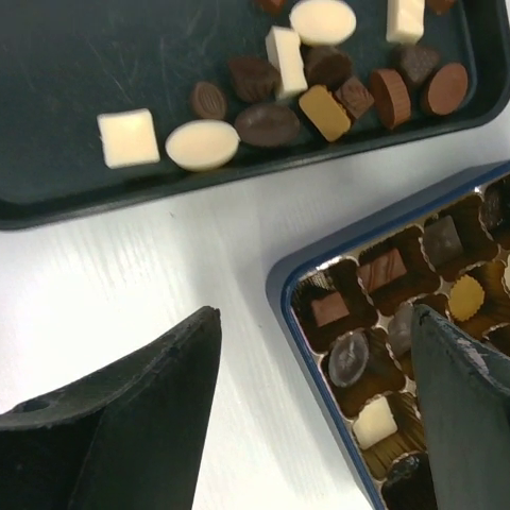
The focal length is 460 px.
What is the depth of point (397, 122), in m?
0.28
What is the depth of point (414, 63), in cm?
28.6
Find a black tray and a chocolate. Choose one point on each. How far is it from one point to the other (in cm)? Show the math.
Black tray: pixel (4, 69), depth ≈ 24.2 cm
Chocolate: pixel (268, 124), depth ≈ 26.3 cm
Offset in the image plane ≈ 14.1 cm
Depth offset = 26.3 − 24.2 = 2.1 cm
Straight-line distance = √(offset in the image plane² + depth offset²) = √(14.1² + 2.1²) = 14.3 cm
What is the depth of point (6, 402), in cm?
25.5
